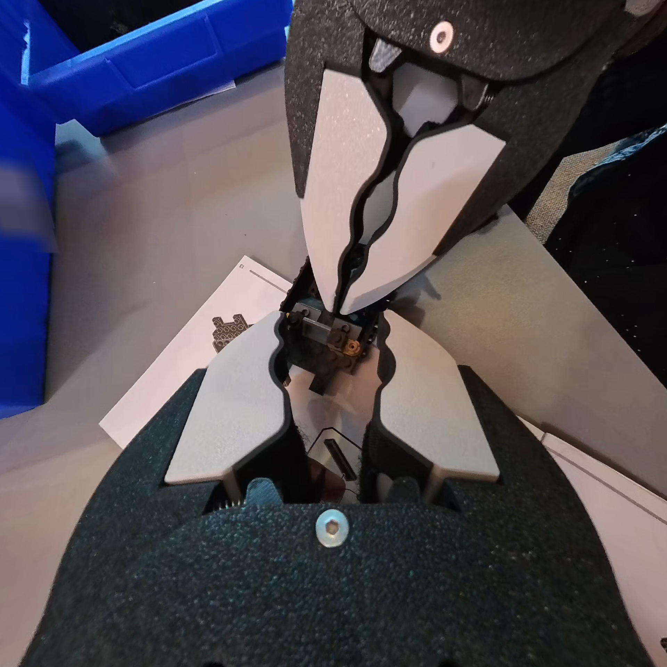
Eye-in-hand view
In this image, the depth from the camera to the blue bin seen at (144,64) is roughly 20.7 centimetres.
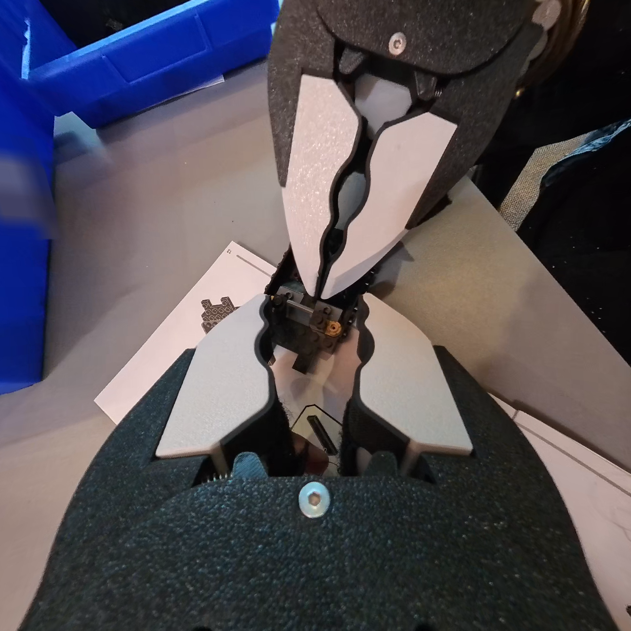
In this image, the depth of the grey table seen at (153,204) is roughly 20.8 centimetres.
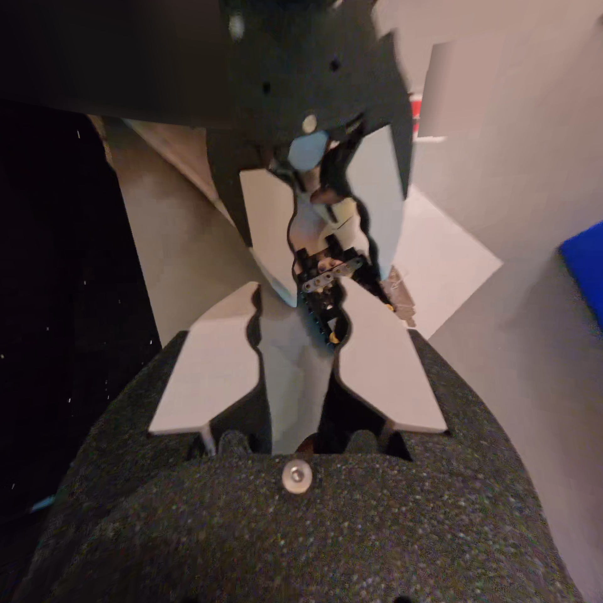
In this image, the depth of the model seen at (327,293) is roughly 18.4 centimetres.
